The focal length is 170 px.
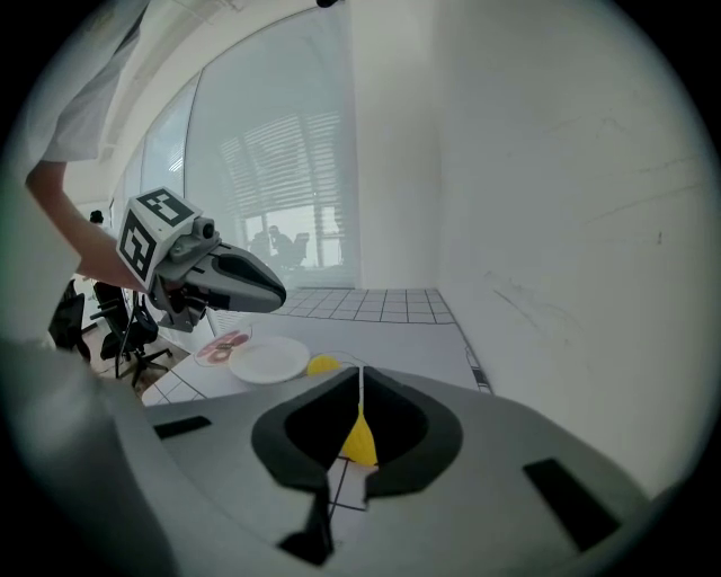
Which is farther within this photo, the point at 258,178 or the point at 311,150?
the point at 258,178

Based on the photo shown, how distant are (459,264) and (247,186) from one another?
85.3 centimetres

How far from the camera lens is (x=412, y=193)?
495 millimetres

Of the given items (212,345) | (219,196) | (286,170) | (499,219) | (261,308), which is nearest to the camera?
(261,308)

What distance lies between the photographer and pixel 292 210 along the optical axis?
0.596 meters

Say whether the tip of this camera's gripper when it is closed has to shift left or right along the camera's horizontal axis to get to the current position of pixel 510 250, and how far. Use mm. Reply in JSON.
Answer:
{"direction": "right", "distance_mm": 210}

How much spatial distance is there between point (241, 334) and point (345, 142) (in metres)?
0.677

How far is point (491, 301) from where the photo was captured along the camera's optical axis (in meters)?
0.229

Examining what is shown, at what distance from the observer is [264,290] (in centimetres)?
15.5

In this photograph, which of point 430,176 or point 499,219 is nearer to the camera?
point 499,219

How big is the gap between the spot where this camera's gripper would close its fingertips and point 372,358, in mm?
202

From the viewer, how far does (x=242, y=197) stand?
0.615 metres

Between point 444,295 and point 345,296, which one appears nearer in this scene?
point 444,295

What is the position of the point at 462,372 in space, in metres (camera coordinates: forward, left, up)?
(0.233, -0.166, -0.143)

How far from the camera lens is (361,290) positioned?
0.615 meters

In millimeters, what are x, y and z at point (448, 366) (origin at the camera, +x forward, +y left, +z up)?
(250, -149, -138)

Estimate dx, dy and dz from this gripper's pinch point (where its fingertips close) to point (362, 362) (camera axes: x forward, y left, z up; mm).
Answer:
(177, -10, -84)

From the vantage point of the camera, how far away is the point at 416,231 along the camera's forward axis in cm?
53.1

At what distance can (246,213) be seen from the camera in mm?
636

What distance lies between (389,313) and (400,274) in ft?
0.652

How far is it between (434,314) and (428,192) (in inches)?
15.14

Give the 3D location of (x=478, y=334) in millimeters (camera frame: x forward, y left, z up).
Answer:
(264, -213, -89)

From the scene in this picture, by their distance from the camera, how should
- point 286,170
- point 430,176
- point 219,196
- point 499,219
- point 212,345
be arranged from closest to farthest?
point 499,219 → point 212,345 → point 430,176 → point 286,170 → point 219,196

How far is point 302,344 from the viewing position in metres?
0.312

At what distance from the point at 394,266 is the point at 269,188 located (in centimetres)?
58.4

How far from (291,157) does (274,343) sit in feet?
2.127

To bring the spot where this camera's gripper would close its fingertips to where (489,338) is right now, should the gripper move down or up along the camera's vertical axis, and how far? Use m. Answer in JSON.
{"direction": "down", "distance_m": 0.033}
